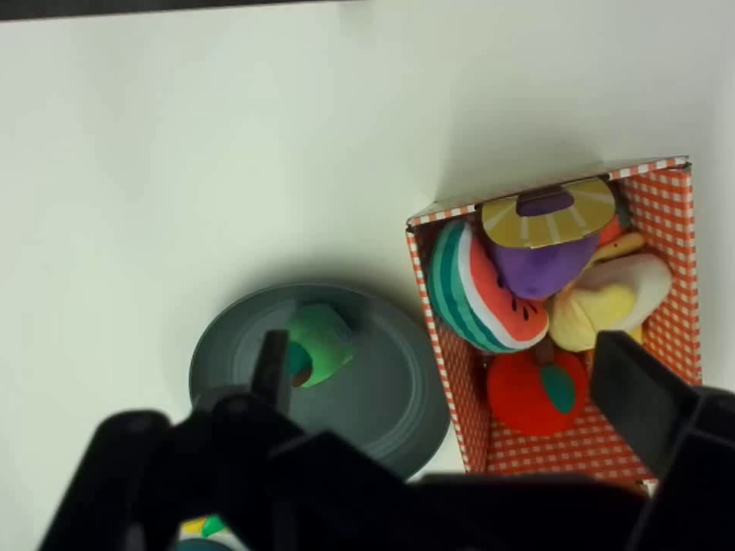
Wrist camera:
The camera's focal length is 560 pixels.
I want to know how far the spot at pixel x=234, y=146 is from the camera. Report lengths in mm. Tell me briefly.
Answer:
About 476 mm.
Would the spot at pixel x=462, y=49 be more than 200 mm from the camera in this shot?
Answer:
Yes
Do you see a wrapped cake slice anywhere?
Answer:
No
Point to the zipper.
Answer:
I can't tell, because I don't see any zipper.
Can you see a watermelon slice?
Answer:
Yes
